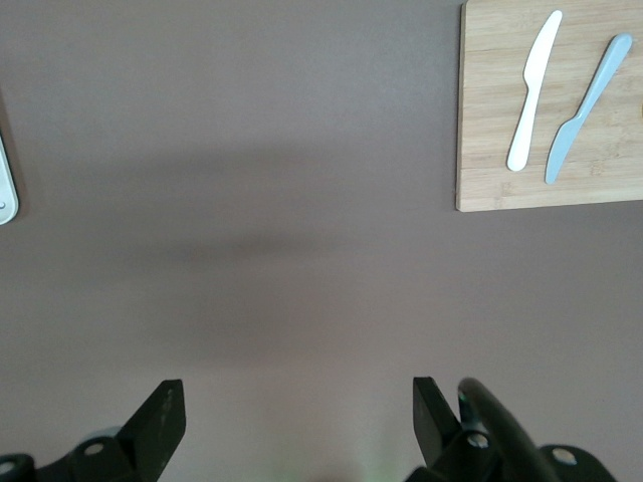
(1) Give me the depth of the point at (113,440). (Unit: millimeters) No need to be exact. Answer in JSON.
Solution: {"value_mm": 109}
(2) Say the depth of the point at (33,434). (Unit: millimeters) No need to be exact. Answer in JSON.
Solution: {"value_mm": 616}
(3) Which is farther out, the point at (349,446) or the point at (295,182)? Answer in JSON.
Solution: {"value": "point at (349,446)"}
